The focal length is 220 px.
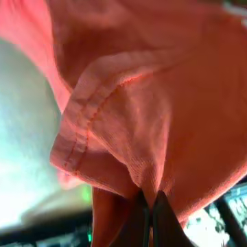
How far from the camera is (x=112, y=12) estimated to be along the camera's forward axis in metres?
0.184

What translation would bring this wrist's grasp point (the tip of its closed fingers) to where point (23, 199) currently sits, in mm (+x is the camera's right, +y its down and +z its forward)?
(-146, 69, 227)

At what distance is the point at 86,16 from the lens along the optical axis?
181 mm

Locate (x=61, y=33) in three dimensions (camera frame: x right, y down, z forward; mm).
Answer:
(-48, -71, 183)

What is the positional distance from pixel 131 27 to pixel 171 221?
0.559 feet

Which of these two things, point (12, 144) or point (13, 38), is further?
point (12, 144)

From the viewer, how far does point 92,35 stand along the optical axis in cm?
19.0

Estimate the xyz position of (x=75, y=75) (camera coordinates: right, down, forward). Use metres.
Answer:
(-0.040, -0.040, 0.194)

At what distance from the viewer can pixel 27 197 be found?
32.1cm

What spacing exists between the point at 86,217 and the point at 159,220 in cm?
35.2

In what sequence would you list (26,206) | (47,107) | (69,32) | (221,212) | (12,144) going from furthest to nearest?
(221,212)
(26,206)
(12,144)
(47,107)
(69,32)

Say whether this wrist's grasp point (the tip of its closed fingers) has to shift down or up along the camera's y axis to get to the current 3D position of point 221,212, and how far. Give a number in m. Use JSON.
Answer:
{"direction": "down", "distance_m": 0.144}

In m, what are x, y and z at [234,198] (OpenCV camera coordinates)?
(0.233, 0.158, 0.437)

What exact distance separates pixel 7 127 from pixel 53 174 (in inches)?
3.45

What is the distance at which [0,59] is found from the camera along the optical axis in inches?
7.77

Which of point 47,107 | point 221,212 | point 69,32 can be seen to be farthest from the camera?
point 221,212

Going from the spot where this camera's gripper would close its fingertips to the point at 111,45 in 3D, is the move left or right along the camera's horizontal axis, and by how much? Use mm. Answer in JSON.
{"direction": "left", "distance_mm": 22}

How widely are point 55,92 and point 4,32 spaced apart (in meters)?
0.061

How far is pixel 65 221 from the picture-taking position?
14.97 inches

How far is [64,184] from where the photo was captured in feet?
1.043

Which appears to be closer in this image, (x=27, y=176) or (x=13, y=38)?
(x=13, y=38)

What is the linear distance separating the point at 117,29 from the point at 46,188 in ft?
0.757

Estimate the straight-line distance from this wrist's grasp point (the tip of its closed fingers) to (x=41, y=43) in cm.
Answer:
15.6

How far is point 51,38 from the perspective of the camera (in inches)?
7.23

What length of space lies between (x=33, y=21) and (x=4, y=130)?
0.120 m

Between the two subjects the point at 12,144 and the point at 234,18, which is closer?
the point at 234,18

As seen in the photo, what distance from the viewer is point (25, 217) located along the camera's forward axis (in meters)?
0.351
